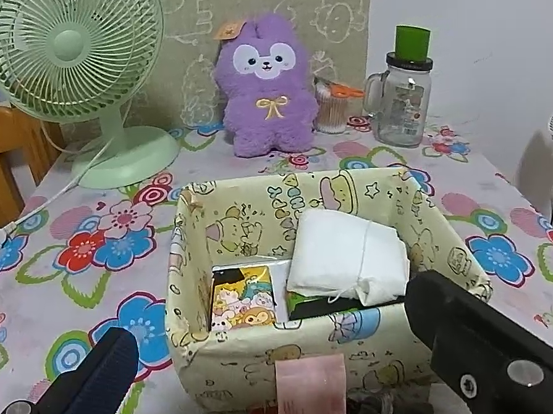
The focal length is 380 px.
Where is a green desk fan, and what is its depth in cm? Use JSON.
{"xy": [73, 34], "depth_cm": 31.1}
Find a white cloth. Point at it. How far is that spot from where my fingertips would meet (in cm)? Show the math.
Where the fingertips would meet: at (292, 322), depth: about 13.1 cm
White cloth: at (345, 255), depth: about 28.0 cm
Forward = object depth - fingertip depth = 28.0 - 13.1 = 14.9 cm
Right of the fingertips: about 3.9 cm
Down from the fingertips: about -1.1 cm
Straight-line distance = sqrt(forward^2 + right^2 + down^2) = sqrt(14.9^2 + 3.9^2 + (-1.1)^2) = 15.4 cm
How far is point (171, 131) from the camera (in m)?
0.610
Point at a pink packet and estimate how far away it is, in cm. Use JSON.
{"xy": [311, 385], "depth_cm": 19.8}
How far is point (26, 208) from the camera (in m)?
0.437
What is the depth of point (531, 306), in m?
0.312
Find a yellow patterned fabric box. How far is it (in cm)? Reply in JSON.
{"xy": [228, 221], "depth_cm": 31.5}
